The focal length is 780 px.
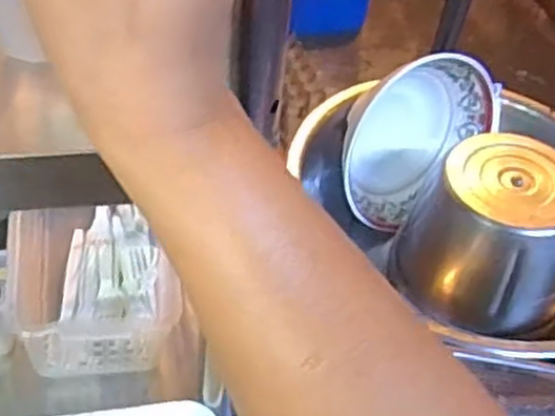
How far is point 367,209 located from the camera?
2.827ft

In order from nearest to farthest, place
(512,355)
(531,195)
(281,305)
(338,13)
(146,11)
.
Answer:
(146,11), (281,305), (512,355), (531,195), (338,13)

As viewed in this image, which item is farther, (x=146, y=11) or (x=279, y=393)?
(x=279, y=393)

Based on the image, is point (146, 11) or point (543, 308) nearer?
point (146, 11)

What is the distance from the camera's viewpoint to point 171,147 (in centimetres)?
24.1

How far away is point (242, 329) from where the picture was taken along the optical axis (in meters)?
0.245

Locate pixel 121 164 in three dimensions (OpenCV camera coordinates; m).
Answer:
(-0.048, -0.013, 0.240)

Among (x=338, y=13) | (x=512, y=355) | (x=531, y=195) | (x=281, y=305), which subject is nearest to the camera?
(x=281, y=305)

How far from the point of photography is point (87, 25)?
0.730 ft

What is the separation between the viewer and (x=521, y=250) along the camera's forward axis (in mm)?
712

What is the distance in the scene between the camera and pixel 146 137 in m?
0.238

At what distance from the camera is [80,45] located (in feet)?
0.739

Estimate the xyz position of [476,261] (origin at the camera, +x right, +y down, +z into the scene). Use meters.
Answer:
(0.185, 0.050, 0.739)

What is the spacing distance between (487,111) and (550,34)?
172.2 centimetres

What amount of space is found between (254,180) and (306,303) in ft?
0.137

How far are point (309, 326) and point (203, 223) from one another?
0.046m

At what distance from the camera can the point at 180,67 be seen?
0.769ft

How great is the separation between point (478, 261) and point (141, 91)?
560 millimetres

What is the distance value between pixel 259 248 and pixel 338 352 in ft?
0.133

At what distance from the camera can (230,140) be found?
0.814 ft

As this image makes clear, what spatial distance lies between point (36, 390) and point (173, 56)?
49.1 cm

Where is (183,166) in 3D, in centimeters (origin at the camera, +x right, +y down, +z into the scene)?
(-2.9, -1.3, 24.2)
